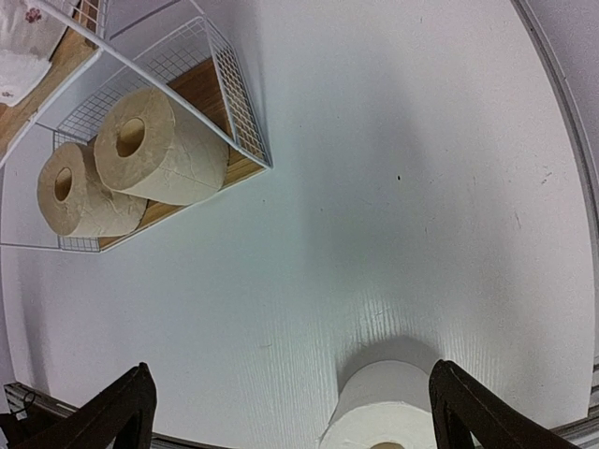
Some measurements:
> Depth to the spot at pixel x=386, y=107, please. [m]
Approximately 0.325 m
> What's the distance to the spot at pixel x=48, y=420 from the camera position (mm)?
Approximately 448 mm
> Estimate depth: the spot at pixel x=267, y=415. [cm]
Approximately 33.6 cm
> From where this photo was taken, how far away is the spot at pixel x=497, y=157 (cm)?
Approximately 28.5 cm
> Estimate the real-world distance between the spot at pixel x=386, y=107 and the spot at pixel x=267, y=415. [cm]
Approximately 37.9 cm
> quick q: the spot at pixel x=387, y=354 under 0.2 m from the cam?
No
